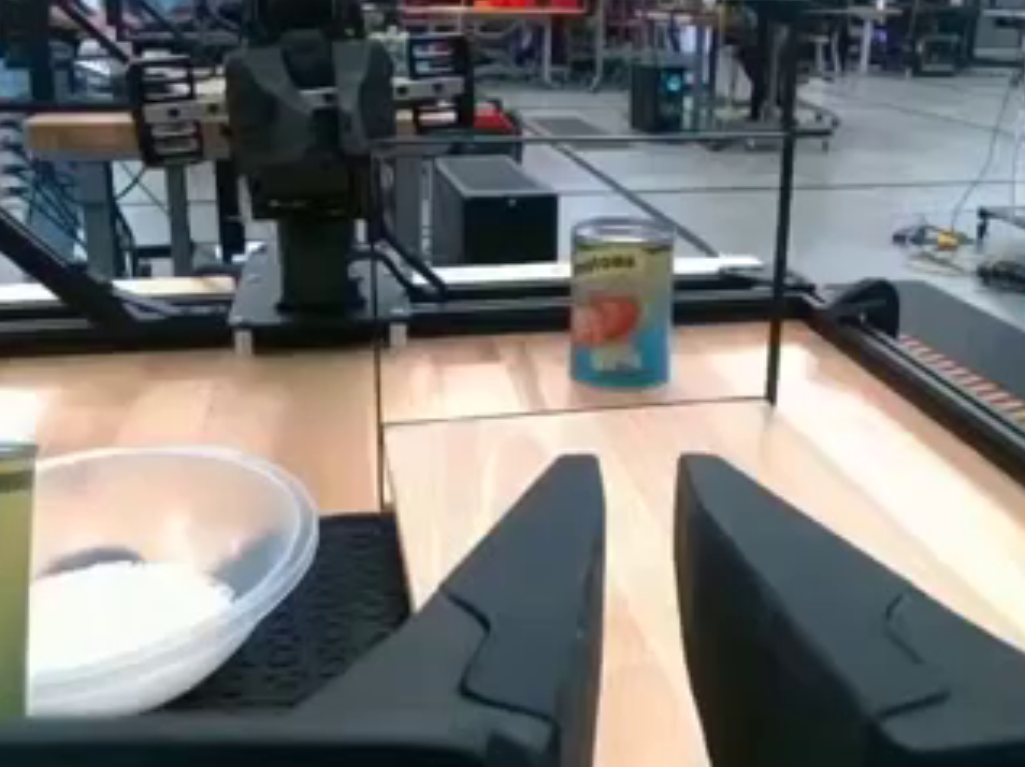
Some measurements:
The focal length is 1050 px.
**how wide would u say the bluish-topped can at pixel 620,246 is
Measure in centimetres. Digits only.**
6

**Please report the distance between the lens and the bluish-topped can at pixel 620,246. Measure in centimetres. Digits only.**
66

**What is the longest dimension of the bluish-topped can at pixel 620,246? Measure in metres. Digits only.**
0.11

